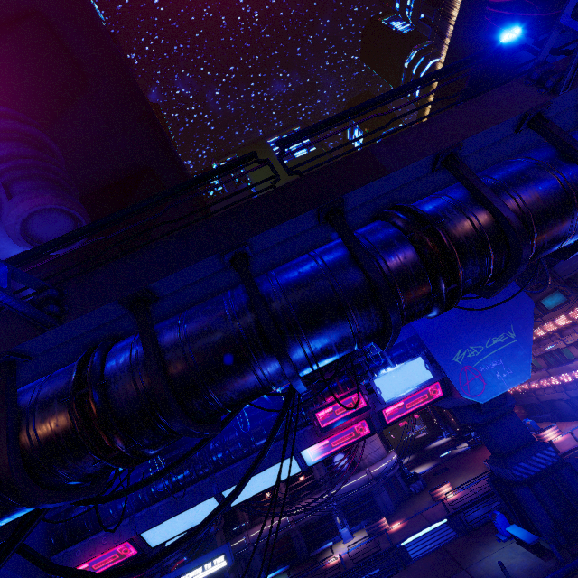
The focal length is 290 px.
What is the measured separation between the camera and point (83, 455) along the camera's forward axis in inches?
146

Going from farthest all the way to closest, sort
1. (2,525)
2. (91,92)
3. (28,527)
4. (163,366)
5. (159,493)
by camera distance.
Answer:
(91,92) > (159,493) > (28,527) > (2,525) > (163,366)

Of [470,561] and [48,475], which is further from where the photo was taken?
[470,561]

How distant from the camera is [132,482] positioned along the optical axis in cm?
1752

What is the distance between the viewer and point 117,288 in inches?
158

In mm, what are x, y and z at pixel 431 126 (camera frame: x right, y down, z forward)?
(2192, -2498, 4453)

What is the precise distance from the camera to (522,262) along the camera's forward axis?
389cm

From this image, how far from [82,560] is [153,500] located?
14.0 feet

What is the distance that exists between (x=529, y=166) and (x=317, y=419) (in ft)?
52.2

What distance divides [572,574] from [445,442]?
42.0m

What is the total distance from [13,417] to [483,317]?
840 inches

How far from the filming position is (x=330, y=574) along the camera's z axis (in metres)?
24.5

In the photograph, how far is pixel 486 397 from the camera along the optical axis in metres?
16.2

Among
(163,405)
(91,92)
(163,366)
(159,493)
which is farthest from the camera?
(91,92)

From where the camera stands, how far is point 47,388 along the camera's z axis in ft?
12.9

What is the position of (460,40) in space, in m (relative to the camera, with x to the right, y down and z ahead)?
(46.12, -67.05, 77.88)

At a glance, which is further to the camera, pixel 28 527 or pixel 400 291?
pixel 28 527

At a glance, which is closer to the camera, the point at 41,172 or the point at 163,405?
the point at 163,405

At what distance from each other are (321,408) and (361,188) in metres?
15.5

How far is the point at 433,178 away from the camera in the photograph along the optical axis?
486 cm

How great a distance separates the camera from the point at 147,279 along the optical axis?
3996 millimetres

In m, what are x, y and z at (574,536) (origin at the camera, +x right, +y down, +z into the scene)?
(14.02, 12.16, 14.18)

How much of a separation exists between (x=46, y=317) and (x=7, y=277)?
0.62 m
